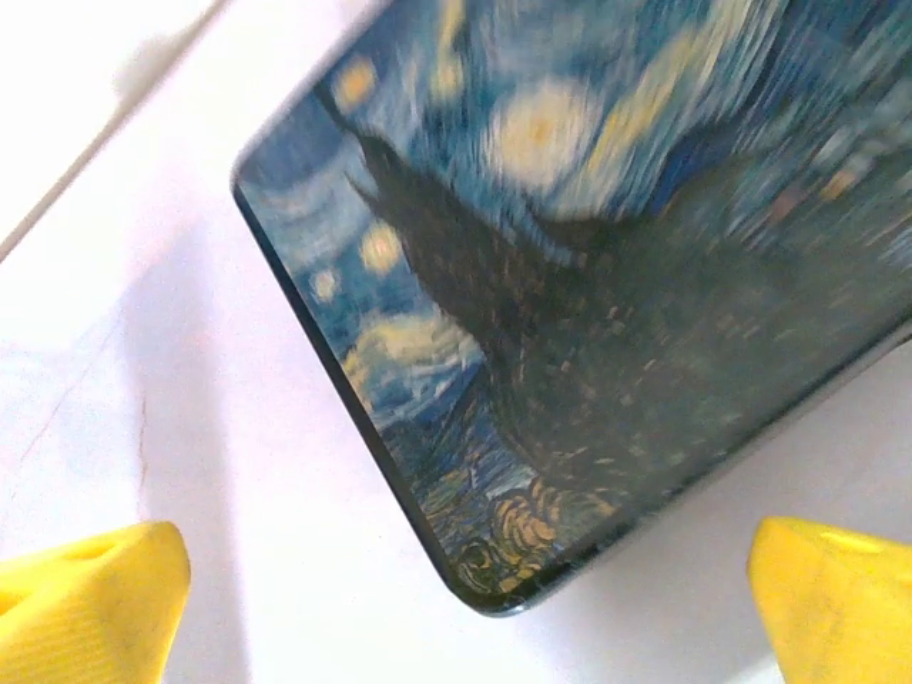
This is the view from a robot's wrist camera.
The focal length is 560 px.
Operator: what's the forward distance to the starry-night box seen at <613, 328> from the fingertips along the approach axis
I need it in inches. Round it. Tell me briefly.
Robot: Still 2 inches.
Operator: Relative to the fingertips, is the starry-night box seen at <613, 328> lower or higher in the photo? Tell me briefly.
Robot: In the photo, the starry-night box seen at <613, 328> appears higher than the fingertips.
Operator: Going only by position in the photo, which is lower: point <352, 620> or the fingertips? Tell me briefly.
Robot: Point <352, 620> is lower in the photo.
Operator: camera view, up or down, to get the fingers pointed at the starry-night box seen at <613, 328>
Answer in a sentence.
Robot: Shift up, then it points at the starry-night box seen at <613, 328>.
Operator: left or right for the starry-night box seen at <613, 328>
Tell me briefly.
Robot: Should be right.
